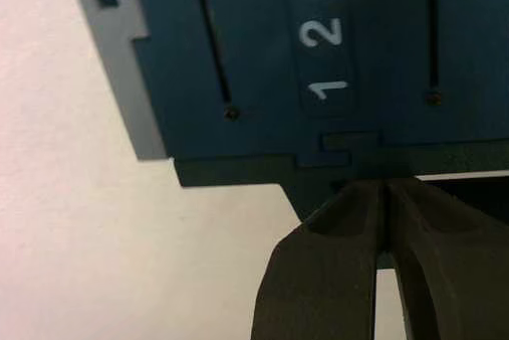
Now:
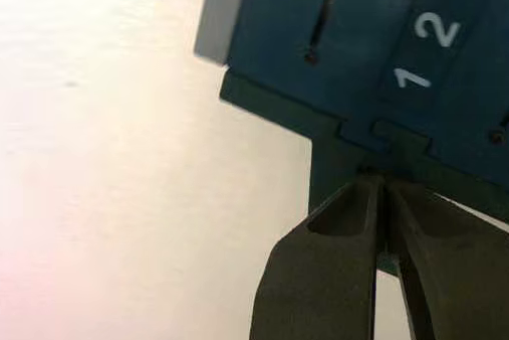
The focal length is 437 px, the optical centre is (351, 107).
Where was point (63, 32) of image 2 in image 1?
out of view
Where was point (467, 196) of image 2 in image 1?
moved
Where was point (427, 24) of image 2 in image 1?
moved
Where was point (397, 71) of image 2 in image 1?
moved
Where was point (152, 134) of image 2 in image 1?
out of view
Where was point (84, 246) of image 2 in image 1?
out of view
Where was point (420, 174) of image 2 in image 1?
moved
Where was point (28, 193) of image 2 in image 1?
out of view
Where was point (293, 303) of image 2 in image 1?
on the gripper
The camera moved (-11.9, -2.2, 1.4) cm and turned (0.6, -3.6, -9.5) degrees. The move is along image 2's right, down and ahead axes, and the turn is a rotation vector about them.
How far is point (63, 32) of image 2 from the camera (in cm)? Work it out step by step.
Same point in image 1: out of view, so can't triangulate
Estimated depth ≈ 22.3 cm
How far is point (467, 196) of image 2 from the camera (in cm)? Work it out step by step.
Same point in image 1: it moved, so can't triangulate
Estimated depth ≈ 12.1 cm
